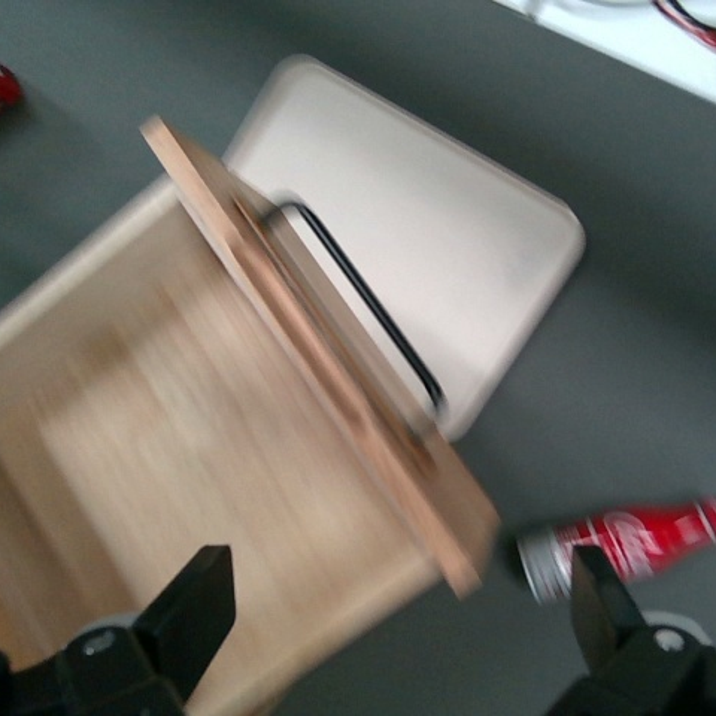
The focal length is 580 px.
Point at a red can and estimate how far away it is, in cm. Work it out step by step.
Pixel: (627, 539)
Endpoints: (614, 508), (632, 579)
Size in the image = sqrt((632 - 614)^2 + (579 - 508)^2) = 73 px
Physical size ≈ 6.5 cm
Distance from the camera = focal length * physical size / size in the image = 580 * 6.5 / 73 = 51.6 cm
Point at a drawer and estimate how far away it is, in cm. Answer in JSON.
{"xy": [173, 449], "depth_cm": 37.3}
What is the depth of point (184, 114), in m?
0.656
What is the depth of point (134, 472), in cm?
37.7
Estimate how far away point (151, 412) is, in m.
0.376
